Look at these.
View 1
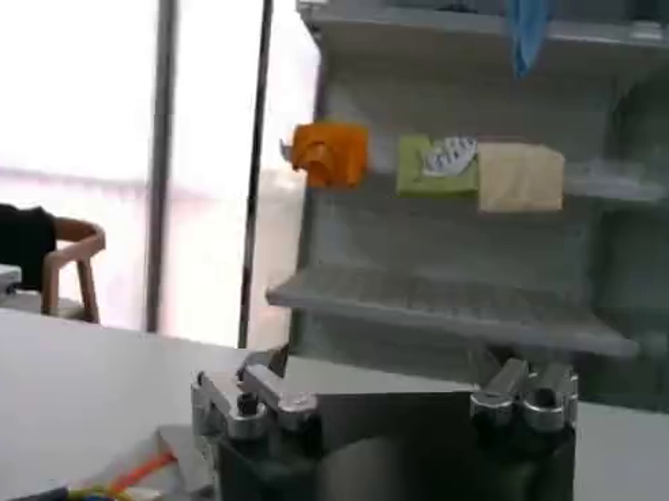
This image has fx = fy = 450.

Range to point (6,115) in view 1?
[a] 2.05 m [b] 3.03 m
a
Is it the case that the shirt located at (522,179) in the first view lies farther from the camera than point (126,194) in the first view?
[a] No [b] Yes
a
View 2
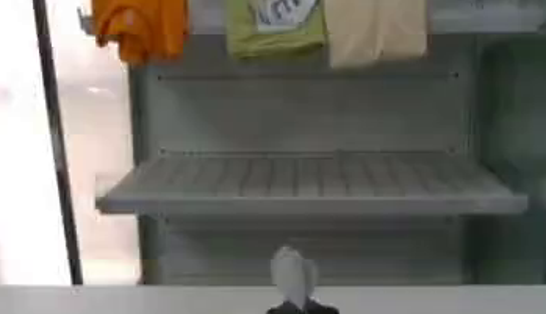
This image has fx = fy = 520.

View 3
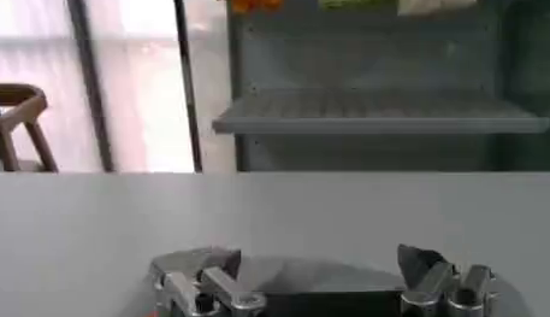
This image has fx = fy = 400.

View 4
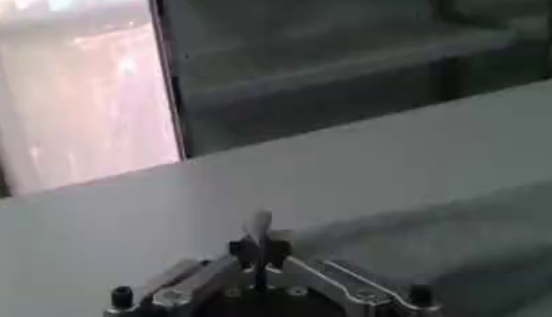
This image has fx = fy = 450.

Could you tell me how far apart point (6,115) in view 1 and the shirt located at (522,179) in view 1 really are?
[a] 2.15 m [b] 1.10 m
a
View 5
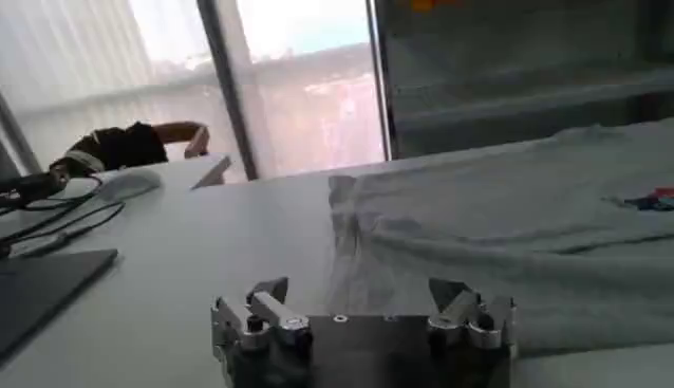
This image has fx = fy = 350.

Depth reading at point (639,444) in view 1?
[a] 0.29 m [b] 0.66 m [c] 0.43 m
c
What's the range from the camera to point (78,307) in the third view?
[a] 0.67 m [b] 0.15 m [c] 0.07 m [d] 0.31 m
d
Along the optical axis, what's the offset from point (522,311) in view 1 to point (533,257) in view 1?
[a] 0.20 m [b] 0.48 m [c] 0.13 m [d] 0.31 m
a
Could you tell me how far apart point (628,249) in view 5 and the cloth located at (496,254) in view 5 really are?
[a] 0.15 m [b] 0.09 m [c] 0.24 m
b
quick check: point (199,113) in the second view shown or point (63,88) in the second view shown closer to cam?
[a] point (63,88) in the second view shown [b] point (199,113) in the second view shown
b
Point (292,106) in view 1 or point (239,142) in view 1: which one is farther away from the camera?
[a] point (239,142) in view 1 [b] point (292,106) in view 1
a
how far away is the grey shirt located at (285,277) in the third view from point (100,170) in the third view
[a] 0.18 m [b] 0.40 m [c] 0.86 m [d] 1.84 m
d
